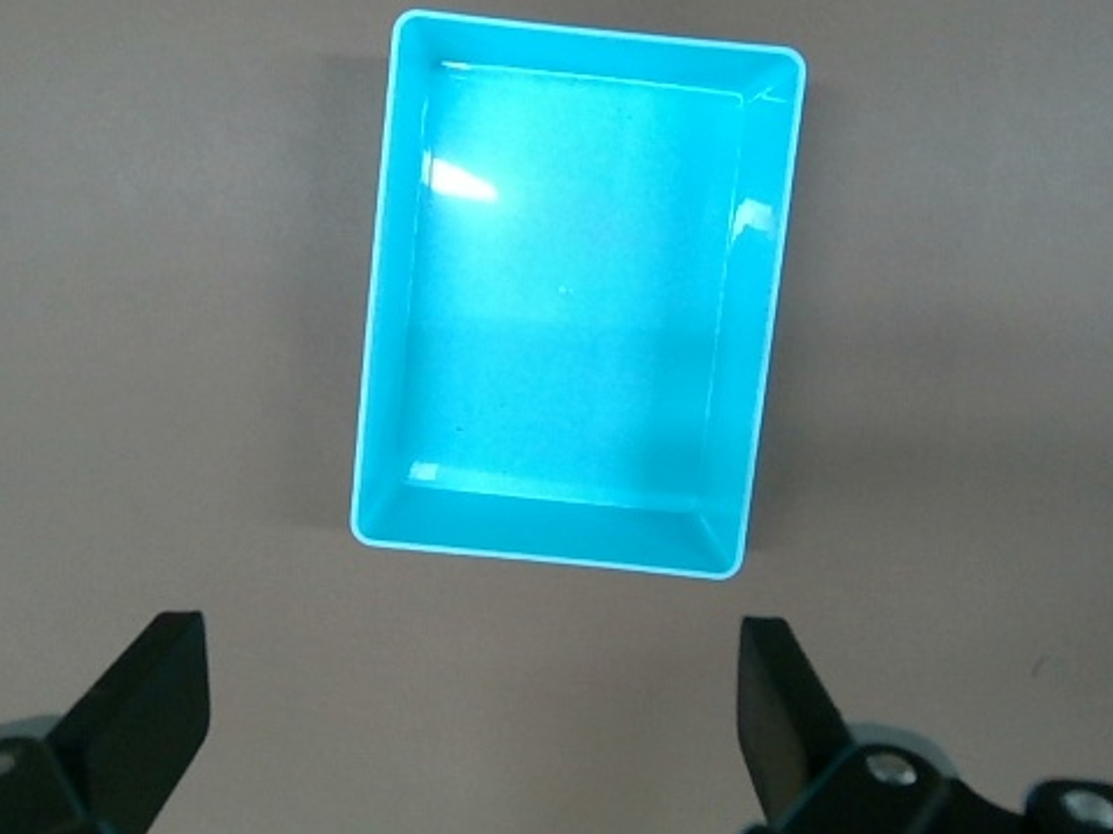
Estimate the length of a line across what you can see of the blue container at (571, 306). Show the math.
Actual span ≈ 32.7 cm
Opposite edges: (547, 562), (602, 31)
Span in pixels = √((602 - 547)² + (562 - 31)²) = 534 px
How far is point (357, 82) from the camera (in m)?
0.622
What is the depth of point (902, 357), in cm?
64.4
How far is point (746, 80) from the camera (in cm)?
58.7
